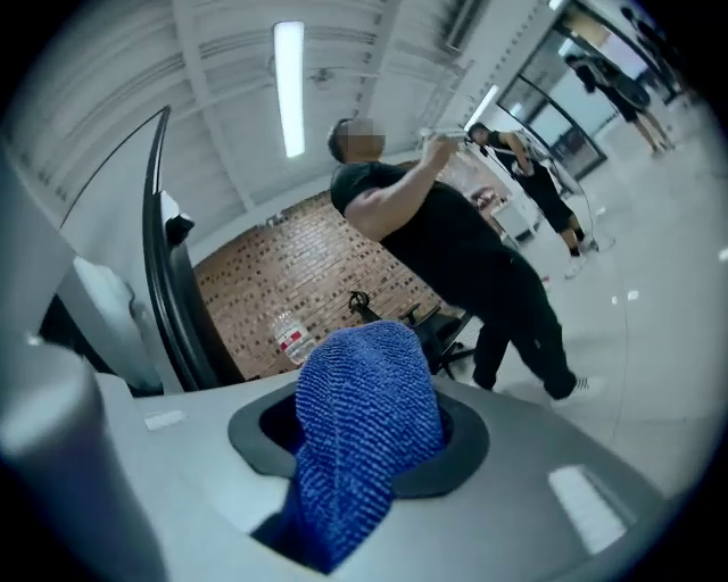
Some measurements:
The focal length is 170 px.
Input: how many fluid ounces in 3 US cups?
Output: 24 fluid ounces
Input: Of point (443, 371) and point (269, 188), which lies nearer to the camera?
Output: Point (443, 371)
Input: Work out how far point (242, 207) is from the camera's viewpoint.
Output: 5.3 ft
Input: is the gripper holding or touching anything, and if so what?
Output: No gripper fingers clearly visible, so can't tell
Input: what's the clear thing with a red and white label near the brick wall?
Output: It looks like a clear plastic bottle.
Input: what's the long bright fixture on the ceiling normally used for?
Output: It's used to light the room.
